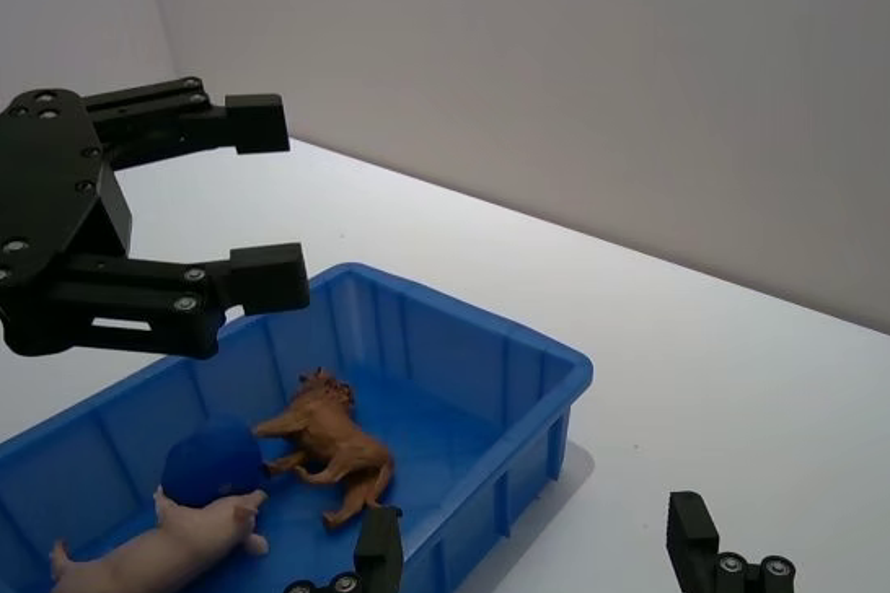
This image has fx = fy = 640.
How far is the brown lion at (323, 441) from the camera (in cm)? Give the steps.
Actual size ≈ 7.0 cm
Edge pixels: (288, 406), (379, 497)
Size in pixels = √((379 - 288)² + (497 - 406)²) = 129 px
Depth = focal length × actual size / size in pixels = 640 × 7.0 / 129 = 34.7 cm
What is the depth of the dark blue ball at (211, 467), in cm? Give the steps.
Actual size ≈ 3.6 cm
Edge pixels: (200, 429), (220, 496)
Size in pixels = √((220 - 200)² + (496 - 429)²) = 70 px
Depth = focal length × actual size / size in pixels = 640 × 3.6 / 70 = 32.9 cm
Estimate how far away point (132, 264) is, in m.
0.16
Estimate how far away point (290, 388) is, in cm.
38.3
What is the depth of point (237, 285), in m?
0.17
